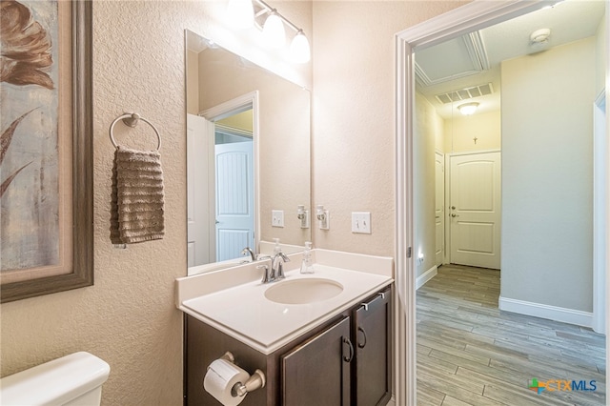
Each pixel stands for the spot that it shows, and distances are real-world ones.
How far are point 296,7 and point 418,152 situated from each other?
2.56 meters

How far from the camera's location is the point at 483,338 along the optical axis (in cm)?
232

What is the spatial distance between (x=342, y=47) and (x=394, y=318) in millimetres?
1627

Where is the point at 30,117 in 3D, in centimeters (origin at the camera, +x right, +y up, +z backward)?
(-79, 24, -77)

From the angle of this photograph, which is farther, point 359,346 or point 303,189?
point 303,189

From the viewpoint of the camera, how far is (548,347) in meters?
2.18

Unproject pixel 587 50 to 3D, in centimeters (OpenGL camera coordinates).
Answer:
(261, 140, -247)

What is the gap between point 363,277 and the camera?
1439 mm

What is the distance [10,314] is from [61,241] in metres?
0.22

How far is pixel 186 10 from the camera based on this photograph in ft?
3.72

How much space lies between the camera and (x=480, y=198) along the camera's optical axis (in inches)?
182

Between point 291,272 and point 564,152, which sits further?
point 564,152

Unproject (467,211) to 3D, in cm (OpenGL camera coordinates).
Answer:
(289, -14, -476)

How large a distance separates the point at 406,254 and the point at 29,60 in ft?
5.37

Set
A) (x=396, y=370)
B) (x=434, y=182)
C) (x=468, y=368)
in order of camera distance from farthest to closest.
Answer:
(x=434, y=182) → (x=468, y=368) → (x=396, y=370)

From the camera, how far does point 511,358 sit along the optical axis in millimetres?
2027

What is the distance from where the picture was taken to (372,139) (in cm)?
153

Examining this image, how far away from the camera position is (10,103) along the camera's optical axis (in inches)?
29.1

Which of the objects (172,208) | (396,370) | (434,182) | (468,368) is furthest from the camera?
(434,182)

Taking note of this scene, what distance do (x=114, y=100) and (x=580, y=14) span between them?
11.0ft

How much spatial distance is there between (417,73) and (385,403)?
10.7ft

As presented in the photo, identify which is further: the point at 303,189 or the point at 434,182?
the point at 434,182

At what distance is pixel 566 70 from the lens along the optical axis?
2572mm
